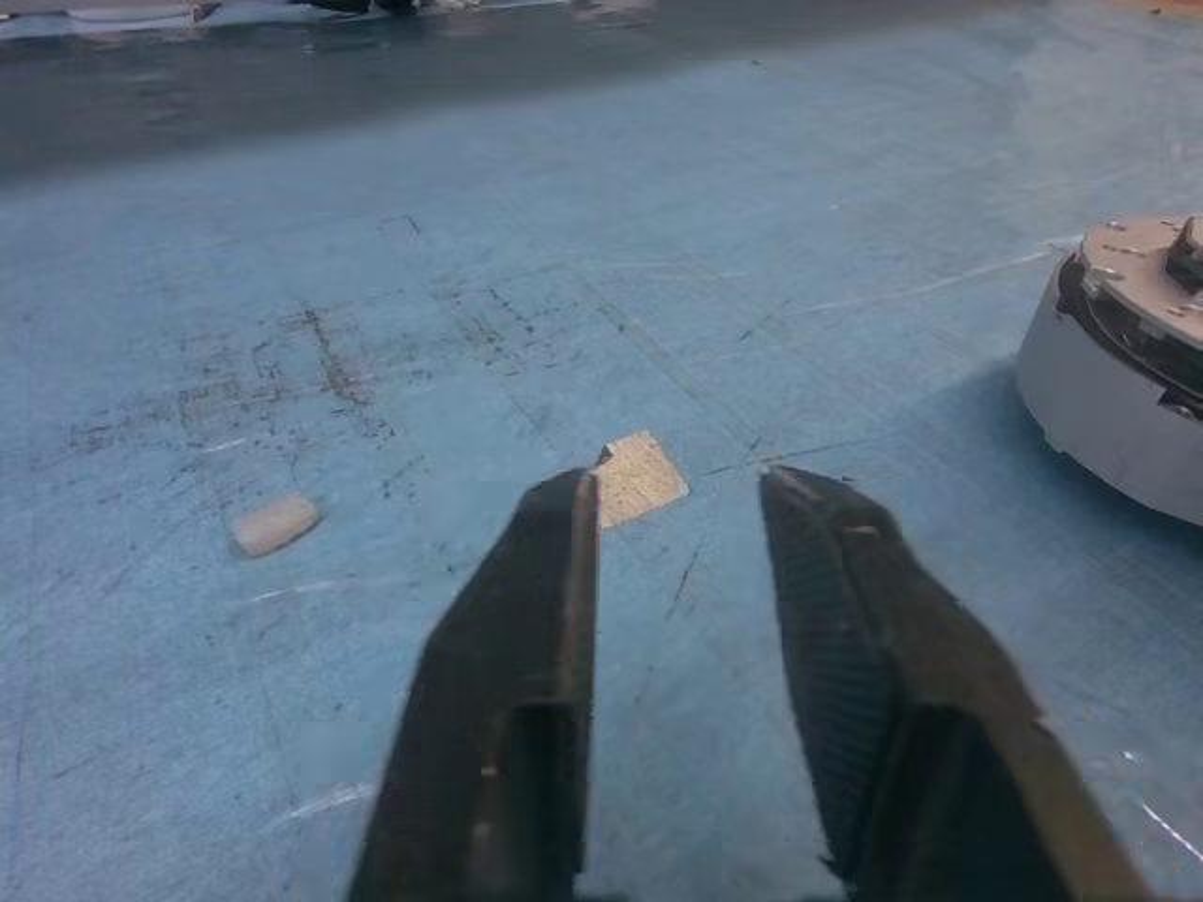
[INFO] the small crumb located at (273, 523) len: 1.9 cm
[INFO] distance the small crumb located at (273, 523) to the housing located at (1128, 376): 18.2 cm
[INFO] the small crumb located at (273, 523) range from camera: 16.3 cm
